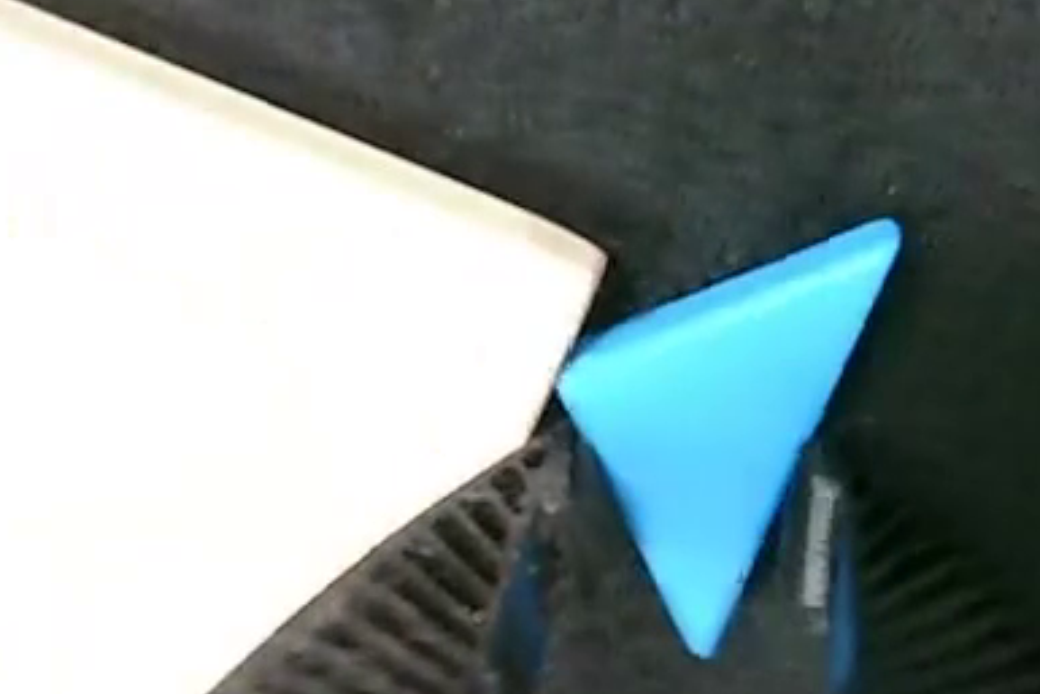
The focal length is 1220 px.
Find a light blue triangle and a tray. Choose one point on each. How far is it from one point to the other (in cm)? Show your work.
Light blue triangle: pixel (728, 382), depth ≈ 11.6 cm
Tray: pixel (160, 301), depth ≈ 11.9 cm
Gap across the image ≈ 5.6 cm
Depth gap = 11.9 - 11.6 = 0.3 cm
Distance = sqrt(gap across the image^2 + depth gap^2) = sqrt(5.6^2 + 0.3^2) = 5.6 cm
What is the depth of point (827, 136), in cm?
11.6
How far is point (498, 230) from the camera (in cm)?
11.6
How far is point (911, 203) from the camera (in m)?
0.118
